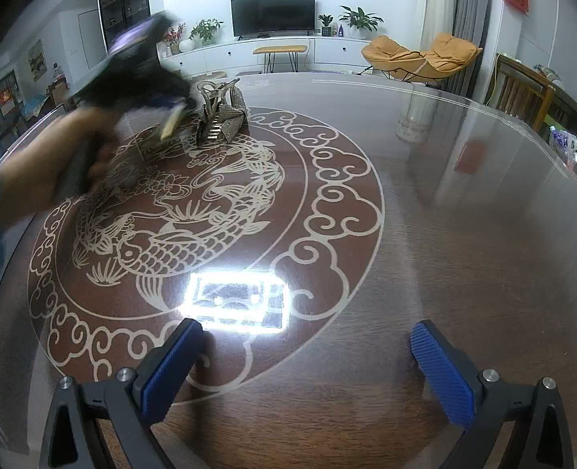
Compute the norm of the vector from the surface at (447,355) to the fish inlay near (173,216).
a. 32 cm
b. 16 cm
b. 16 cm
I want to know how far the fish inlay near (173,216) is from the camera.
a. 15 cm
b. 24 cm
a. 15 cm
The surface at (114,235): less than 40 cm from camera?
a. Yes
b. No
a. Yes
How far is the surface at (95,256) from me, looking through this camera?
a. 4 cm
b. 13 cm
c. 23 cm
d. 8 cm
b. 13 cm
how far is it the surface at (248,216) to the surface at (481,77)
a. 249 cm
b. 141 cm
a. 249 cm
